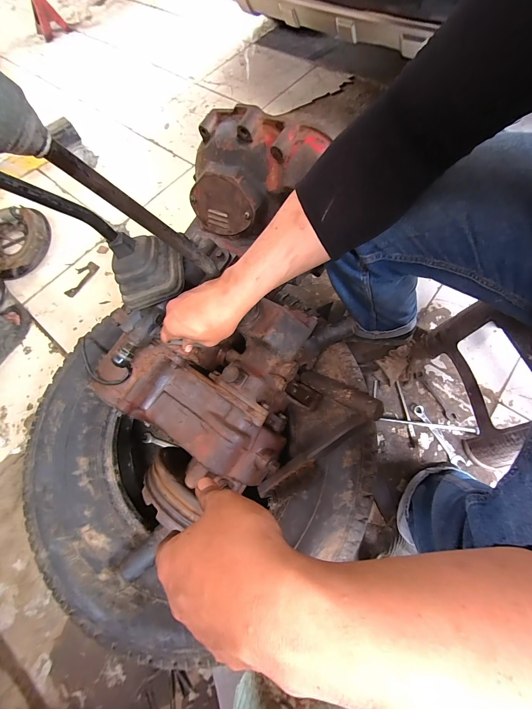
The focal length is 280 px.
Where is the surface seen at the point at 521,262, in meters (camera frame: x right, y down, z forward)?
(0.311, -0.112, 0.342)

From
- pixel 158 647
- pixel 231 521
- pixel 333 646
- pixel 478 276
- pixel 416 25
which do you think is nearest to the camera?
pixel 333 646

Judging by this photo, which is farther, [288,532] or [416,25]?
[416,25]

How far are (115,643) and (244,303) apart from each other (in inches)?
21.33

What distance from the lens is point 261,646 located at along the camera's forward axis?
131 millimetres

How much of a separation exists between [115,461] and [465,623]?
596 mm

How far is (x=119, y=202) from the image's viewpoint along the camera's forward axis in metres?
0.237

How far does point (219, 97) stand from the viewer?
1315 mm

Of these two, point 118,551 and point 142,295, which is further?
point 118,551

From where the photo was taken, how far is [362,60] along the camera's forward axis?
4.103 ft

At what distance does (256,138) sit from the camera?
1.465 feet

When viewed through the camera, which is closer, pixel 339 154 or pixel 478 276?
pixel 339 154

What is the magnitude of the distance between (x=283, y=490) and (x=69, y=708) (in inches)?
22.09

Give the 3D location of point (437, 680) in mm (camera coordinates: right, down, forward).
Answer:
(70, 134, 115)

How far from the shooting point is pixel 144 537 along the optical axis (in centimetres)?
51.6

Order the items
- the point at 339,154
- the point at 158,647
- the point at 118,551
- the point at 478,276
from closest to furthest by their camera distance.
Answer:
the point at 339,154
the point at 478,276
the point at 158,647
the point at 118,551

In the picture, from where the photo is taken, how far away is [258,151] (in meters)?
0.450

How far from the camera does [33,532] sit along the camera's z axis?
0.478 metres

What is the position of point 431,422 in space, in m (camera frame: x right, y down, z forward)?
(0.393, 0.163, 0.668)

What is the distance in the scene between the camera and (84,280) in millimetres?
928

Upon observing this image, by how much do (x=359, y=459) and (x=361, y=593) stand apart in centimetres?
38.6

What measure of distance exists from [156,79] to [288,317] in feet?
5.399

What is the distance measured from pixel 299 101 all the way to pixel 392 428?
1.370 m
